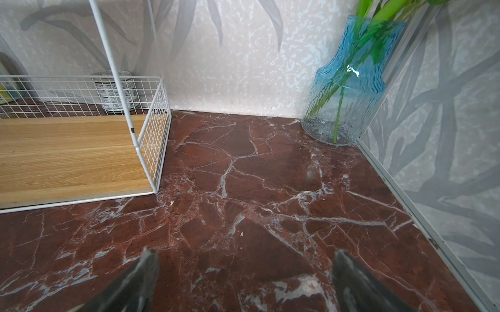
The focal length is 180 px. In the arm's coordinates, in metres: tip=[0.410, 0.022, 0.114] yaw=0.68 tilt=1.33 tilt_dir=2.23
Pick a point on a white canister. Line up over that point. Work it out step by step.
White canister: at (105, 83)
Spot straight below the gripper: (237, 309)
Gap right in the image ≈ -0.274 m
Gap up in the image ≈ 0.307 m
Image right, in the arm's axes = (cos(yaw), sin(yaw)) = (cos(0.68), sin(0.68)) = (0.778, 0.629)
Image up, in the arm's axes = (-sin(yaw), cos(yaw)) = (-0.629, 0.778)
Move = gap right × image right + gap up × image up = -0.274 × (0.778, 0.629) + 0.307 × (-0.629, 0.778) = (-0.406, 0.066) m
Target = tip + move = (0.410, 0.022) + (-0.406, 0.066) = (0.004, 0.088) m
Distance to move = √((-0.406)² + 0.066²) = 0.411 m
Lined up before moving (within 0.02 m)? 0.411 ≥ 0.02, so no
